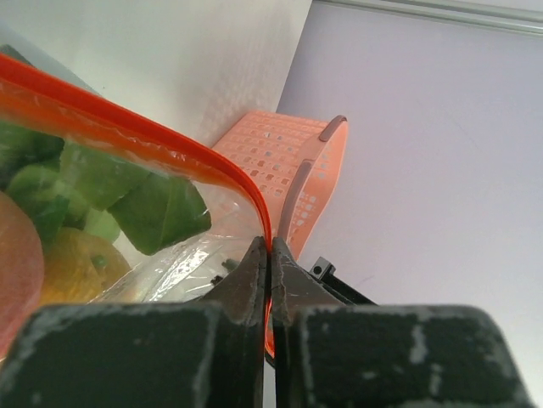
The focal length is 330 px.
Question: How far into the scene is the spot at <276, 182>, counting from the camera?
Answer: 43.3 cm.

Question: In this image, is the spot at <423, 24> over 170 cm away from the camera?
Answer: No.

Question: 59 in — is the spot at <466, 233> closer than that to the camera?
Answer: Yes.

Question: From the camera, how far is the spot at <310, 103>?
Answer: 76.4 cm.

